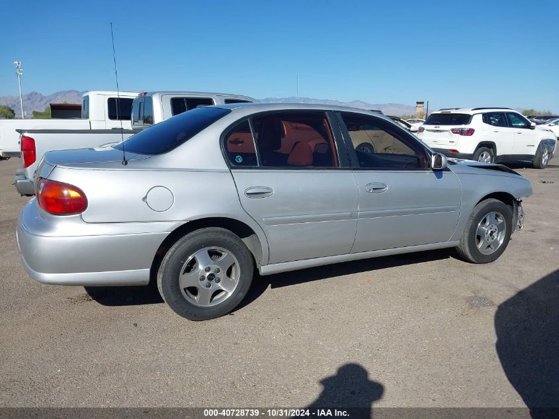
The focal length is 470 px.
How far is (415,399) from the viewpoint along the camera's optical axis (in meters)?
2.80

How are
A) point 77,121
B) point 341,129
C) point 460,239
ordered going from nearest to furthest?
point 341,129 < point 460,239 < point 77,121

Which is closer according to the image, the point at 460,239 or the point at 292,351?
the point at 292,351

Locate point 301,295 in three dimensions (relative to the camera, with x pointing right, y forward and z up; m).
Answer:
(0.20, 4.27, -0.78)

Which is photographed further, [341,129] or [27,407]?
[341,129]

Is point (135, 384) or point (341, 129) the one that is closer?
point (135, 384)

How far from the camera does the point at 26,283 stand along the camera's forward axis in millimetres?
4414

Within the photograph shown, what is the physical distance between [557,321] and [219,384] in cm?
277

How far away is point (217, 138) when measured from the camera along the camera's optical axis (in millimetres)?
3697

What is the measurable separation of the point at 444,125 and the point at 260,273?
9.59 meters

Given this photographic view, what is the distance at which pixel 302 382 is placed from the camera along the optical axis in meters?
2.95

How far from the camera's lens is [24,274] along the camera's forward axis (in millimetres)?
4648

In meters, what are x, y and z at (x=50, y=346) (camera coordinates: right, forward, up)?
(-1.62, 3.32, -0.97)

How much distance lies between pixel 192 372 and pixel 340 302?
5.18 ft

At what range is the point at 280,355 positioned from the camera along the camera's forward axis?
3275mm

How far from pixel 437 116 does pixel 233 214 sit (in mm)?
10385

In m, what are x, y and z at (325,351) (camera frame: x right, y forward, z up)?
(0.32, 3.32, -1.00)

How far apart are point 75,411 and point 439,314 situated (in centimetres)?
281

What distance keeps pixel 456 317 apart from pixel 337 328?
1.04 meters

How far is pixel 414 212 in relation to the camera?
4438 mm

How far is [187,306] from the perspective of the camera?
11.9 ft

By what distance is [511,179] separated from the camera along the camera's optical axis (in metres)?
5.14

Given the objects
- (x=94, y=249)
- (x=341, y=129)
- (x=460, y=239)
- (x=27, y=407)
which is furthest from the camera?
(x=460, y=239)
